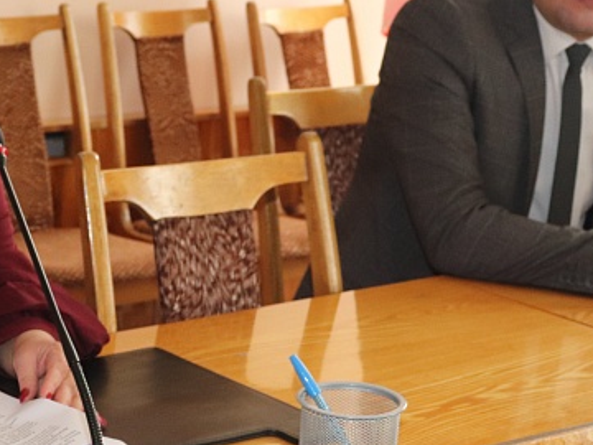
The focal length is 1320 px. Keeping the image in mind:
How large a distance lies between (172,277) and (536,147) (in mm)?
671

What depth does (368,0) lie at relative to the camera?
181 inches

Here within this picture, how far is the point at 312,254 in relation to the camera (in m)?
2.15

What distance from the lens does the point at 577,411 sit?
1.51m

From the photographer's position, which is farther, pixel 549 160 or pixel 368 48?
pixel 368 48

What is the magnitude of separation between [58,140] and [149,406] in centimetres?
257

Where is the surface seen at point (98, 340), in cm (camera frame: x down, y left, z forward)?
(15, 25, 163)

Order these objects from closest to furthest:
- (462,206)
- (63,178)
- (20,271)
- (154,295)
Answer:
(20,271) < (462,206) < (154,295) < (63,178)

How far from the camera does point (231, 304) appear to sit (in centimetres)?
212

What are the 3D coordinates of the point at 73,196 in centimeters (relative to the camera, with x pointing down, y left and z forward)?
(-8, 66, 387)

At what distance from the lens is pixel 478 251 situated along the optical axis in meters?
2.09

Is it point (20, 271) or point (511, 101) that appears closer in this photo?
point (20, 271)

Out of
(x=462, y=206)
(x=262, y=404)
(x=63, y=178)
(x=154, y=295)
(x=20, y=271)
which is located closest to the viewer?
(x=262, y=404)

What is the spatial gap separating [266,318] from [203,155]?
2.41 meters

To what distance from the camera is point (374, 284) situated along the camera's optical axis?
243 cm

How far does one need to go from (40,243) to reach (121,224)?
0.34 metres

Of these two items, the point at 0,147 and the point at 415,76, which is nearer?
the point at 0,147

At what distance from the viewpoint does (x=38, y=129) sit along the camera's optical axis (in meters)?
3.64

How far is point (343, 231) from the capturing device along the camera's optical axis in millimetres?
2440

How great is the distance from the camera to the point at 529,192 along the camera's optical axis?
2.32 meters

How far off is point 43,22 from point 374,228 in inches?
64.8

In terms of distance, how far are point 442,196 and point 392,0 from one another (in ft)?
7.27

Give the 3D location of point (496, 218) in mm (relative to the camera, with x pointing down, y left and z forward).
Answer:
(-6, -304, 2100)
